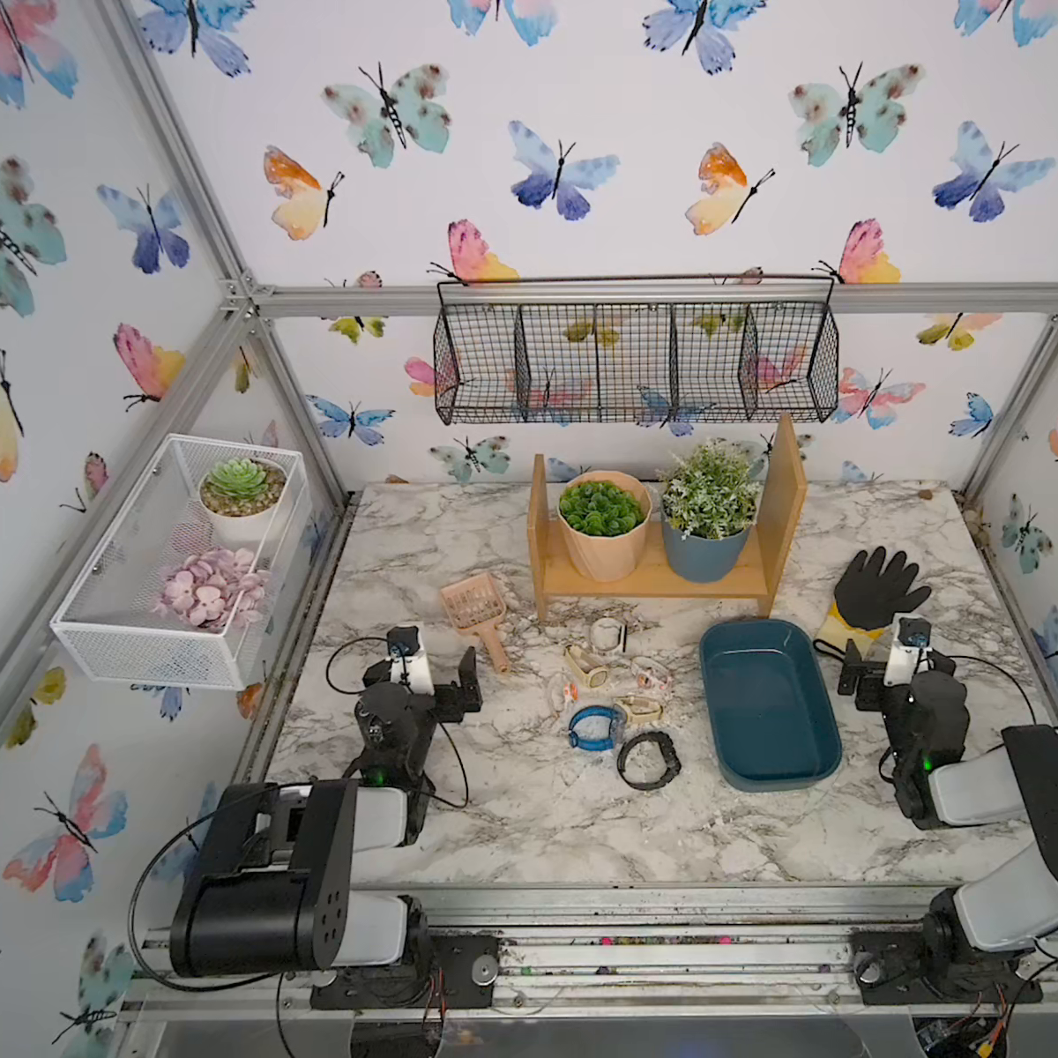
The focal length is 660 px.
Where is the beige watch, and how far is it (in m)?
(599, 676), 0.974 m
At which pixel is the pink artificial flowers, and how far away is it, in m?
(218, 589), 0.635 m
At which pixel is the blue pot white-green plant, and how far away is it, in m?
(711, 491), 0.902 m
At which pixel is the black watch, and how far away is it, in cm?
(673, 769), 87.1 cm
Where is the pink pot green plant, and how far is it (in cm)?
(603, 516), 93.2 cm
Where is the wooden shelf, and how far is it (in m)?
(549, 578), 1.012 m
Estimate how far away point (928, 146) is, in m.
0.82
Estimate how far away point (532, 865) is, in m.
0.83
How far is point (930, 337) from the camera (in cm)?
102.9
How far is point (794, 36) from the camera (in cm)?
74.5
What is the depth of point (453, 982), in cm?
74.0
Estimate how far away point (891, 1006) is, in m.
0.73
